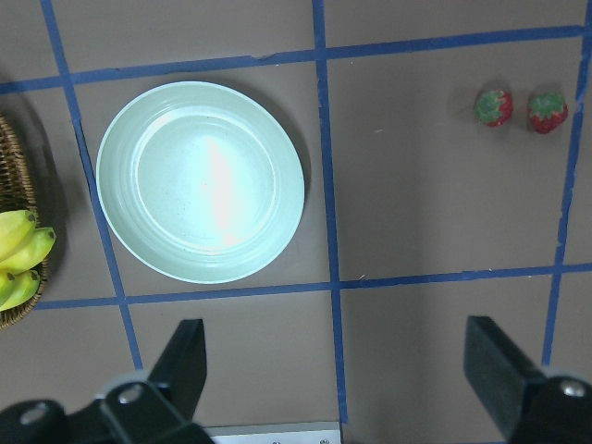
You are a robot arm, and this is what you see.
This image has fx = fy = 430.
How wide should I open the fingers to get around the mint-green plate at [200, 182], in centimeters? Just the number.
19.7
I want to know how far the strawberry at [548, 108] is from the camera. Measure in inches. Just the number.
14.9
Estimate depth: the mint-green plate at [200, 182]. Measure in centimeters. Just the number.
42.7
